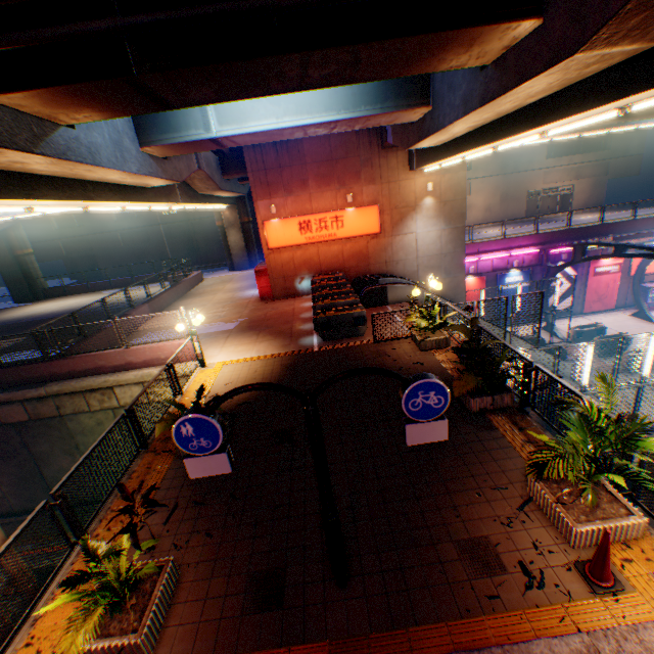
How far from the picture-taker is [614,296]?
1038 inches

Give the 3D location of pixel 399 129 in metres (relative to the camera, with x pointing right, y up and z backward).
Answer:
(3.18, 8.72, -14.41)

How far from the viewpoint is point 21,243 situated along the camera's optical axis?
31.5 meters

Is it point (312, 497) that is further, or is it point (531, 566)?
point (312, 497)

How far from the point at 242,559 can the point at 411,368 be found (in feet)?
22.5

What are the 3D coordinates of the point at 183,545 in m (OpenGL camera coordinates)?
(-2.50, -3.79, -5.68)

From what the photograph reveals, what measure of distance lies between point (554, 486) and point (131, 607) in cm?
652

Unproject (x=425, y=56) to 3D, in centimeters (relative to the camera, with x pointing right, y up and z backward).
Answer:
(200, 547, -662)

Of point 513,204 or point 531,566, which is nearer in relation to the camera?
point 531,566

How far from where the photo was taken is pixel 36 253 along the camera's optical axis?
137 ft

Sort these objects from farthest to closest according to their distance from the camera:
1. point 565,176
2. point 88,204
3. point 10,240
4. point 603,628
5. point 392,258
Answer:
point 565,176 → point 10,240 → point 392,258 → point 88,204 → point 603,628

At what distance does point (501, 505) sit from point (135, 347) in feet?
42.5

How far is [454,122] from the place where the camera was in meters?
9.36

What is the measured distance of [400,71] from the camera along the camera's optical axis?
720 cm

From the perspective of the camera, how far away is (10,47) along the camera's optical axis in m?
5.18

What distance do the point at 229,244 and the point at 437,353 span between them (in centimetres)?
2647

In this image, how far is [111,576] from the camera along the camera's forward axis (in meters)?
4.50

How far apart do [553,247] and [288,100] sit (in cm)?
2127

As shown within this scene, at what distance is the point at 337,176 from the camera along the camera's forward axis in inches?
722

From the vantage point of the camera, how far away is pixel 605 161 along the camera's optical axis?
42438 millimetres

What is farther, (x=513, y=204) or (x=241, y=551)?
(x=513, y=204)

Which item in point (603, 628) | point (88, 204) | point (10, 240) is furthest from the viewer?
point (10, 240)

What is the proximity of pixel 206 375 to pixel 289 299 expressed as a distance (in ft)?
30.1
